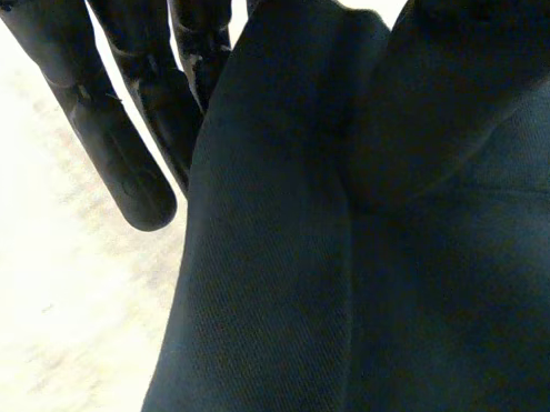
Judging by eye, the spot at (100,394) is 505 millimetres from the camera.
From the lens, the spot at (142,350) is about 529 millimetres away.
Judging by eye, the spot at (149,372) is 526 millimetres from the camera.
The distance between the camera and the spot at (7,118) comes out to 534 millimetres.
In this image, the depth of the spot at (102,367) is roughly 511 millimetres.
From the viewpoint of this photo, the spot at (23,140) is 535 millimetres away.
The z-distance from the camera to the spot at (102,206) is 548 millimetres.
